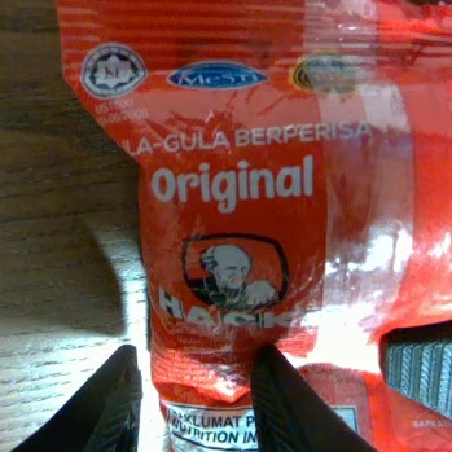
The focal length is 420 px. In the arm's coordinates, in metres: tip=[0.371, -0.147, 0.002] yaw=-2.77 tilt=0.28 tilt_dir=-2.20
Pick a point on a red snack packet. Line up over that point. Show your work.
Red snack packet: at (358, 128)
Spot straight below the gripper: (187, 368)
Error right in the picture ≈ 0.025 m
Error up in the picture ≈ 0.055 m
Picture right, in the arm's axes = (cos(yaw), sin(yaw)) = (cos(-2.77), sin(-2.77)) = (-0.932, -0.363)
Picture up, in the arm's axes = (-sin(yaw), cos(yaw)) = (0.363, -0.932)
Move = error right × picture right + error up × picture up = 0.025 × (-0.932, -0.363) + 0.055 × (0.363, -0.932) = (-0.003, -0.060) m
Goal = tip + move = (0.371, -0.147) + (-0.003, -0.060) = (0.368, -0.207) m
Distance to move = √((-0.003)² + (-0.060)²) = 0.060 m
Lined up to begin with (within 0.02 m)? 0.060 ≥ 0.02, so no
